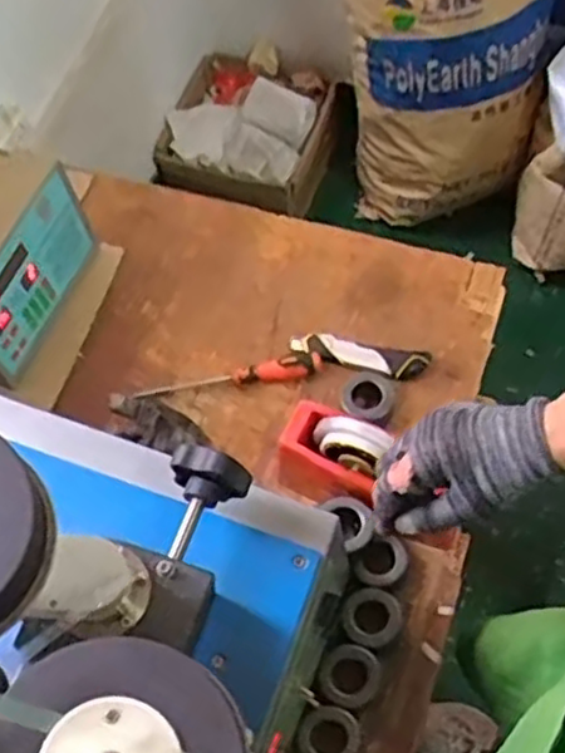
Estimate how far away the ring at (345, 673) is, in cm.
81.8
